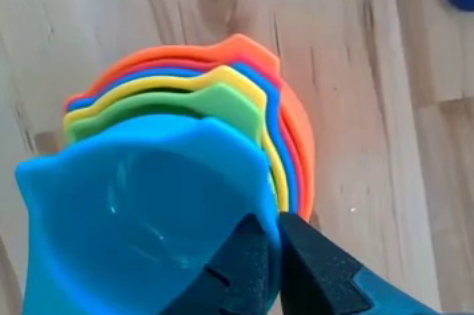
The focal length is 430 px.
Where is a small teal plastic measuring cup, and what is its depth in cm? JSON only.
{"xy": [139, 198], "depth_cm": 12.1}
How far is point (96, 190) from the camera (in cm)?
11.6
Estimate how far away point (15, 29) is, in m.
0.204
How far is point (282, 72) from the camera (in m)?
0.176
